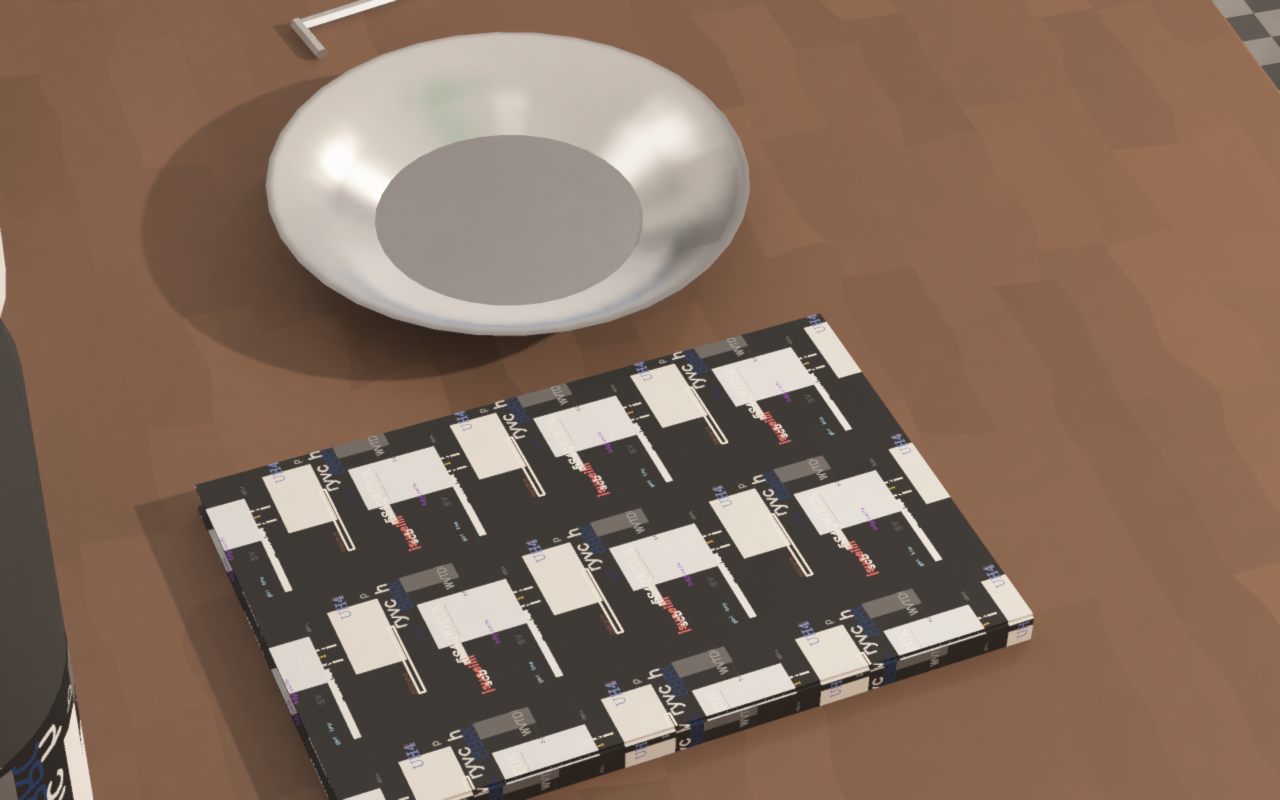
The camera is separated from the plate near (x=507, y=183) by 999mm.
Of the surface at (x=507, y=605) and the surface at (x=472, y=107), nearest the camera position is the surface at (x=507, y=605).
Going straight from the plate near (x=507, y=183) to the surface at (x=610, y=520) covers 166mm.
In camera coordinates, the surface at (x=430, y=714) has a depth of 821mm.
From where the picture was taken, the surface at (x=813, y=173) is about 1012mm away.
